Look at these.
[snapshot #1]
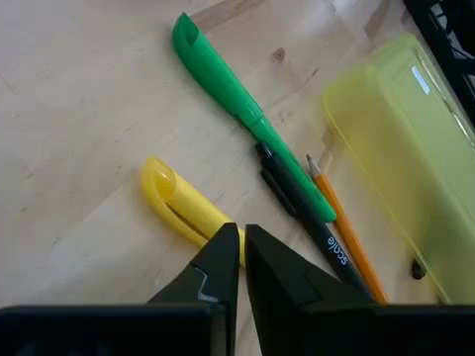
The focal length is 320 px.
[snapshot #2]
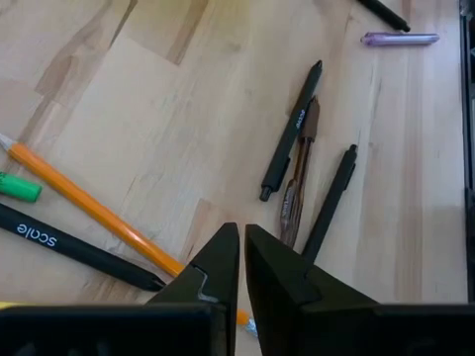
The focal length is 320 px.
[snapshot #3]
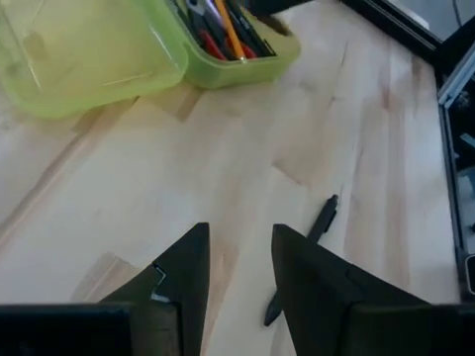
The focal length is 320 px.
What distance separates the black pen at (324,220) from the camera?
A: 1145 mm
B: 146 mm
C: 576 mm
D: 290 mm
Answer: D
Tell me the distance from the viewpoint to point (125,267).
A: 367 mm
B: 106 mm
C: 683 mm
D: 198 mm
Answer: D
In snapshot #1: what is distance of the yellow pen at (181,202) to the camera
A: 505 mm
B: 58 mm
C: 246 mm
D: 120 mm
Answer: D
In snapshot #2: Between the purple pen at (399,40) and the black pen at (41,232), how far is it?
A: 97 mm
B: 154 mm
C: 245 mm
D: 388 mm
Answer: D
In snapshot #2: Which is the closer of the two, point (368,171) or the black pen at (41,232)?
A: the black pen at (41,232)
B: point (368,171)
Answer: A
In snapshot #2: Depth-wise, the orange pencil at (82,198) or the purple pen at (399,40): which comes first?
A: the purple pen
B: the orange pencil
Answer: B
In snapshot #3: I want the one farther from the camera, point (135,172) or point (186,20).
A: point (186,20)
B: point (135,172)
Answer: A
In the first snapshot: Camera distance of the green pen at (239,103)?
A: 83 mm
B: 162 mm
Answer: B
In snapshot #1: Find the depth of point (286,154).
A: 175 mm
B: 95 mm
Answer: A
